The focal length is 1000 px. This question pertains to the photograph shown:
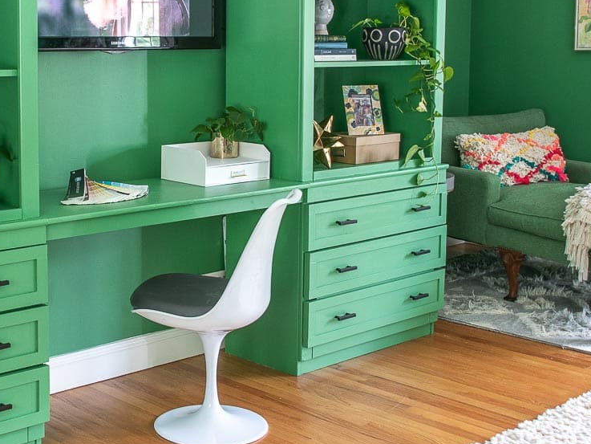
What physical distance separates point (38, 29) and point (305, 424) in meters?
1.57

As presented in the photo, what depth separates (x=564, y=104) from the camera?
5.84m

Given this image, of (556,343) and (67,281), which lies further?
(556,343)

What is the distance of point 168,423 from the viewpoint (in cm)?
331

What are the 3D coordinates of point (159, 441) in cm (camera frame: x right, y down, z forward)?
(-44, 70, 320)

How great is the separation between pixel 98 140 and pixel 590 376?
80.5 inches

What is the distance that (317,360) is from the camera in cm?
396

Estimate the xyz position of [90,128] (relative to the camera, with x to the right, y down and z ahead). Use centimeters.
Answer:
(-74, -34, 355)

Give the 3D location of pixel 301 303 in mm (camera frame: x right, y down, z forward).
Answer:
(20, 306, 3829)

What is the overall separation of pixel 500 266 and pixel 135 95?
270cm

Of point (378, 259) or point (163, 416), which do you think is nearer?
point (163, 416)

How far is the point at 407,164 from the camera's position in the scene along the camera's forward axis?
423 cm

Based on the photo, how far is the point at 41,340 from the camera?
2.96 metres

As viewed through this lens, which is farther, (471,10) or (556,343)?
(471,10)

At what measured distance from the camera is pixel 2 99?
2.91 meters

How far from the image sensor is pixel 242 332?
13.3ft

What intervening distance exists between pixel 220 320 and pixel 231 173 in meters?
0.75

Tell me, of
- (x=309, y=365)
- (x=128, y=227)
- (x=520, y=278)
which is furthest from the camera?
(x=520, y=278)

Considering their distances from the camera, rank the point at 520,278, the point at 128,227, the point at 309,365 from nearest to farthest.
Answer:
the point at 128,227 < the point at 309,365 < the point at 520,278

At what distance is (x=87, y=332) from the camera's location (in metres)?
3.66

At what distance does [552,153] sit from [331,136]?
5.70ft

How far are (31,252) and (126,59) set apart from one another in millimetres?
1022

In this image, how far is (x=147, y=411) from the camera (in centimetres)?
344
